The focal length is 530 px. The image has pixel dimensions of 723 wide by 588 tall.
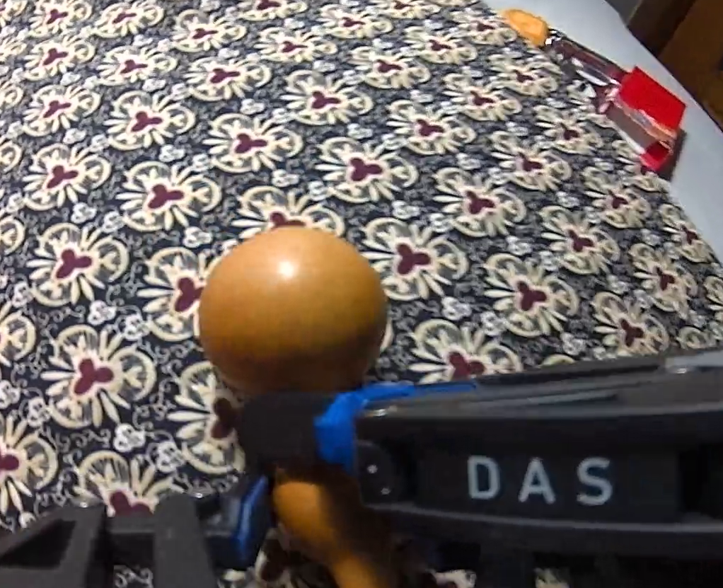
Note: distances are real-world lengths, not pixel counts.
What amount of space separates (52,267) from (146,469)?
0.303ft

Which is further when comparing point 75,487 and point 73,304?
point 73,304

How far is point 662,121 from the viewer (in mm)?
477

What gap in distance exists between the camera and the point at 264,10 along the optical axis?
290mm

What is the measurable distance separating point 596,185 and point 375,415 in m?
0.24

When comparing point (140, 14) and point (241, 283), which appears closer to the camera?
point (241, 283)

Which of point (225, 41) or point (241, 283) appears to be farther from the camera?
point (225, 41)

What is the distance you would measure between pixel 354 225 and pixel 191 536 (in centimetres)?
15.9

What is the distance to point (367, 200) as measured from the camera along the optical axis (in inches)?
8.97

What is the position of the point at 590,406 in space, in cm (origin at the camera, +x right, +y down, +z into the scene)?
(2.8, 1.3, 5.8)

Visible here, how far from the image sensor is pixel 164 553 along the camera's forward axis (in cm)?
7.2

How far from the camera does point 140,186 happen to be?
211mm

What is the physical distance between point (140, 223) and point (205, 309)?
0.281ft

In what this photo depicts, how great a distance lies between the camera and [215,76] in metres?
0.25

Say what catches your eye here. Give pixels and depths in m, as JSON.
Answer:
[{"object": "red lighter case", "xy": [646, 111], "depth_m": 0.477}]

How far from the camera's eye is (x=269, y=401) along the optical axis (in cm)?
12.6

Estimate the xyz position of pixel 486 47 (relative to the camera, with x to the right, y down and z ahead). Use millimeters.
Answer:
(81, -161, 308)

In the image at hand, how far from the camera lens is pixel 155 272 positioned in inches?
7.57
